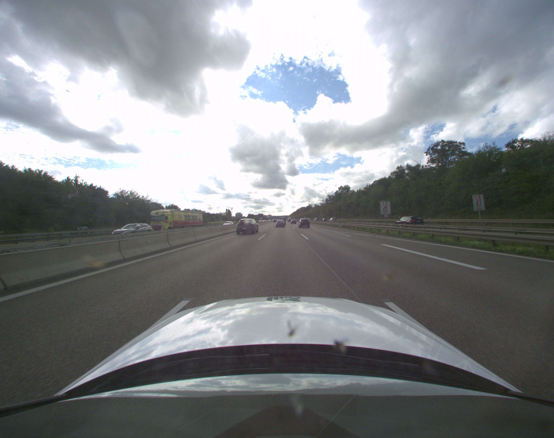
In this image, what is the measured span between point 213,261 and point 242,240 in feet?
25.2

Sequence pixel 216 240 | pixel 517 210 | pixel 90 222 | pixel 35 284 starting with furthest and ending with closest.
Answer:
1. pixel 90 222
2. pixel 517 210
3. pixel 216 240
4. pixel 35 284

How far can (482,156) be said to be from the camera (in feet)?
100.0

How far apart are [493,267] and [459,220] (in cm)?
2774

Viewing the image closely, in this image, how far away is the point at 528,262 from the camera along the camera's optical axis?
22.4ft

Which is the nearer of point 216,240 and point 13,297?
point 13,297

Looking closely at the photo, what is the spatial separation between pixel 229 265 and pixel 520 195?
108ft

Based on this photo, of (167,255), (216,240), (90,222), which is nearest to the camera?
(167,255)

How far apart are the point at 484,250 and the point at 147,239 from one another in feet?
51.9

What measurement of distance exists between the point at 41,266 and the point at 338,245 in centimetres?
1149

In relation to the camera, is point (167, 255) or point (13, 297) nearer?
point (13, 297)

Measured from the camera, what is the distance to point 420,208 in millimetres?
41059

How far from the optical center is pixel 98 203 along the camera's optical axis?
184 feet

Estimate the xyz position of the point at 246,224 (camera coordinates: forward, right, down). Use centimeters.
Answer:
(2027, -336, 60)

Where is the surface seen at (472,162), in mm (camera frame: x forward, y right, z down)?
(31753, 29312, -8430)

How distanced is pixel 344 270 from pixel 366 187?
80.5 metres

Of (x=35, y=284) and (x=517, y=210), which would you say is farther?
(x=517, y=210)

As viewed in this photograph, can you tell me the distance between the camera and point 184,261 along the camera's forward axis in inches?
306

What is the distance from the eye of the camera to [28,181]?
40.6 m

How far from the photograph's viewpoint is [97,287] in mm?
4817

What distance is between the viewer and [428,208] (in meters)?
38.9

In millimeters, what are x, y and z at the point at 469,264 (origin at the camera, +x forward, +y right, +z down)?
(6614, 6008, 1457)

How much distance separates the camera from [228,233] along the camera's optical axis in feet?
76.2
